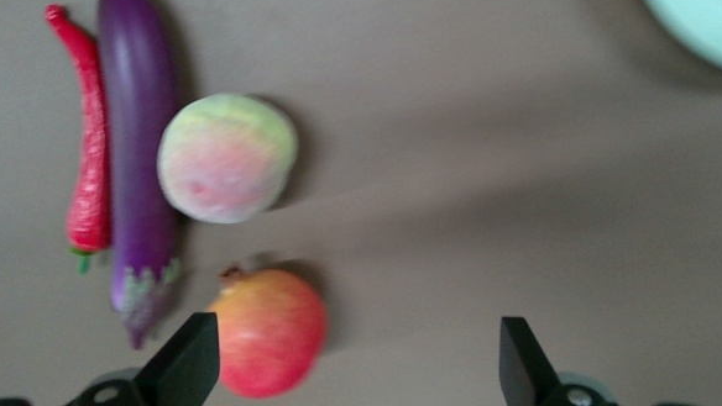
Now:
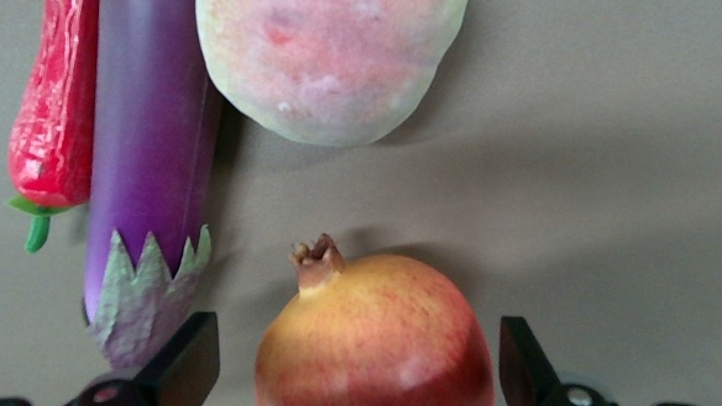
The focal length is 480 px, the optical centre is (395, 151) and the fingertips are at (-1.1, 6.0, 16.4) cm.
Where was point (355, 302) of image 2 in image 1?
[245, 297]
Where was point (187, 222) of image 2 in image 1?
[165, 257]
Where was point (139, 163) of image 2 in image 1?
[136, 232]
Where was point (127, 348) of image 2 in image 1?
[140, 323]
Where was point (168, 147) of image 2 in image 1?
[152, 223]
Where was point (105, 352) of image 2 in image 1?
[128, 326]
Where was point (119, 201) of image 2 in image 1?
[127, 251]
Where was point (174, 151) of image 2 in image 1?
[155, 224]
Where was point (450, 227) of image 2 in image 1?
[309, 250]
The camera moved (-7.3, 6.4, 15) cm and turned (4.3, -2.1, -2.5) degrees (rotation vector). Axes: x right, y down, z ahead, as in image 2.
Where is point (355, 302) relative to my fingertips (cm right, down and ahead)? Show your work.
Same point in image 1: (245, 297)
Lens distortion: small
Without the rotation = (245, 297) rotated by (-4.3, 2.1, 2.5) degrees = (253, 329)
Shift in x = 253 - 355 = -102 px
Pixels from centre = 253 - 395 = -142 px
Depth = (focal length * move right - pixels from centre * move ahead) / shift = (480 * (-7.3) - (-142) * 15) / (-102) = (-3504 - (-2130)) / (-102) = -1374 / (-102) = 13.5 cm
Right of the camera = (x - centre x) * depth / focal length = (355 - 395) * 13.5 / 480 = -1.1 cm
Down from the camera = (y - centre y) * depth / focal length = (302 - 151) * 13.5 / 480 = 4.2 cm
From the fingertips = (right, down, depth) - fingertips = (-1.1, 4.2, 13.5) - (-1.1, 6.0, 16.4) = (0.0, -1.8, -2.9) cm
Is that point where the fingertips would close? no
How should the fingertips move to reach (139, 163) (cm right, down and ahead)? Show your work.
Same point in image 1: (136, 232)
Lens distortion: small
Without the rotation = (136, 232) rotated by (-4.3, 2.1, 2.5) degrees = (151, 257)
Shift in y = 257 - 163 = 94 px
Pixels from centre = 257 - 151 = 106 px
Depth = (focal length * move down - pixels from centre * move ahead) / shift = (480 * 6.4 - 106 * 15) / 94 = (3072 - 1590) / 94 = 1482 / 94 = 15.8 cm
Right of the camera = (x - centre x) * depth / focal length = (139 - 395) * 15.8 / 480 = -8.4 cm
Down from the camera = (y - centre y) * depth / focal length = (163 - 151) * 15.8 / 480 = 0.4 cm
From the fingertips = (right, down, depth) - fingertips = (-8.4, 0.4, 15.8) - (-1.1, 6.0, 16.4) = (-7.3, -5.6, -0.6) cm
Is that point where the fingertips would close? no
